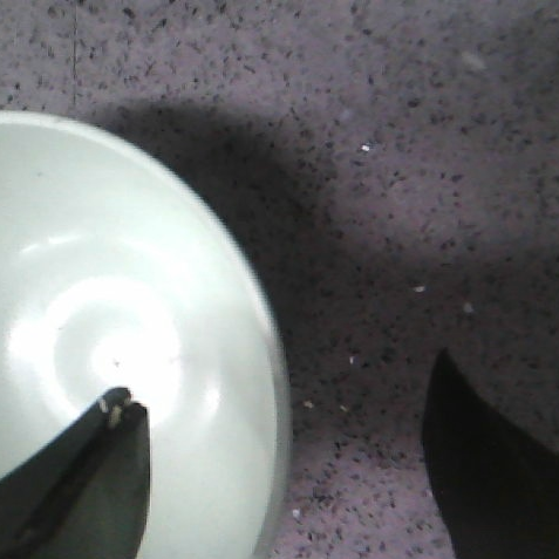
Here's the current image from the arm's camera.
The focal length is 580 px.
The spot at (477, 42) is 0.000m above the counter.
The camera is 0.170m above the counter.
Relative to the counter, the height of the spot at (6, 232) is 0.018m.
